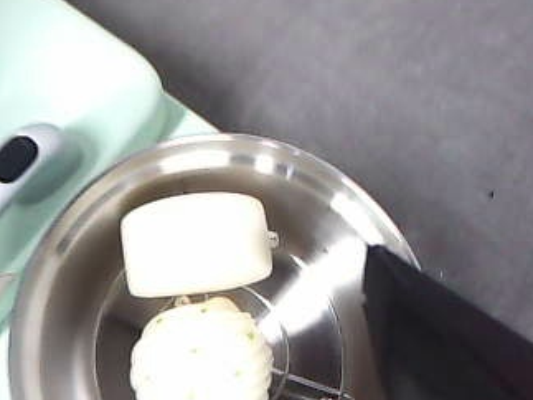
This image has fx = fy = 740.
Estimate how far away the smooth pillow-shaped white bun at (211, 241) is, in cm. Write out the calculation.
Real size ≈ 6.4 cm
Endpoints: (122, 252), (273, 235)
Size in pixels = √((273 − 122)² + (252 − 235)²) = 152 px
Distance = focal length × real size ÷ size in pixels = 740 × 6.4 ÷ 152 = 31.2 cm
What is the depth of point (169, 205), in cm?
30.3
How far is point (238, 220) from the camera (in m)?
0.303
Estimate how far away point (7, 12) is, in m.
0.389
